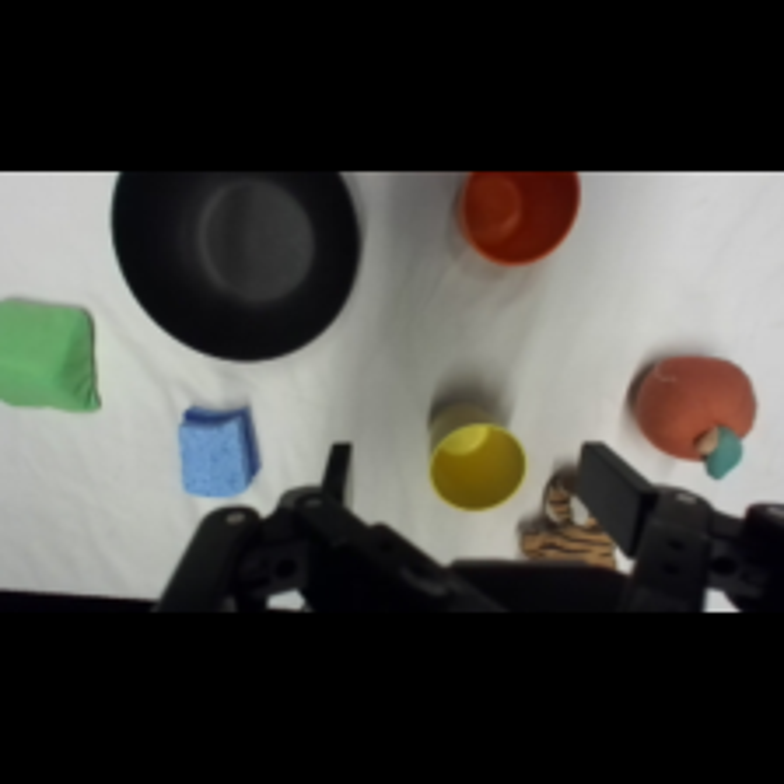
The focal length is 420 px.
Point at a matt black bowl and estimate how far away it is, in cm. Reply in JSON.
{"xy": [232, 264], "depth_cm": 36.2}
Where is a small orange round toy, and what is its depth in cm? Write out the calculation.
Location: (680, 407)
Edges: (694, 358), (694, 460)
Size in the image = 460 - 358 = 102 px
Physical size: about 8.5 cm
Distance = focal length * physical size / size in the image = 420 * 8.5 / 102 = 35.0 cm
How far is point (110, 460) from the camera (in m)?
0.421
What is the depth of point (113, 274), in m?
0.365
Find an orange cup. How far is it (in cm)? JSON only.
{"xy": [512, 218], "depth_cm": 35.4}
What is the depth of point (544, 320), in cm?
38.6
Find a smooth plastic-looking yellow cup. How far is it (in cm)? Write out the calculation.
Location: (477, 463)
Edges: (432, 458), (523, 458)
Size in the image = 523 - 432 = 91 px
Physical size: about 8.4 cm
Distance = focal length * physical size / size in the image = 420 * 8.4 / 91 = 38.8 cm
